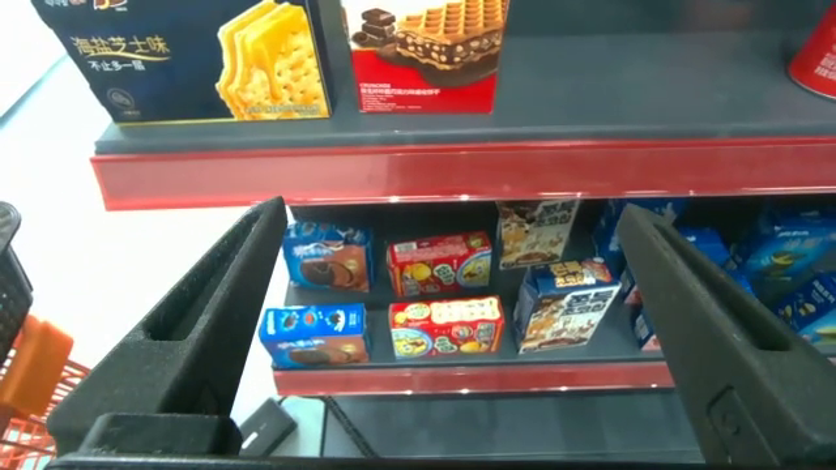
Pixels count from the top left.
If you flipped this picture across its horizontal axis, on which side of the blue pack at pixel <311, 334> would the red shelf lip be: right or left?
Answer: right
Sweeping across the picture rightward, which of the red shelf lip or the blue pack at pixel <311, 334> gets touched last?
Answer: the red shelf lip
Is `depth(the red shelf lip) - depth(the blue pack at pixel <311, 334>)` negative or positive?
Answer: negative
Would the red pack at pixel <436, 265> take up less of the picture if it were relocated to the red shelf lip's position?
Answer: no
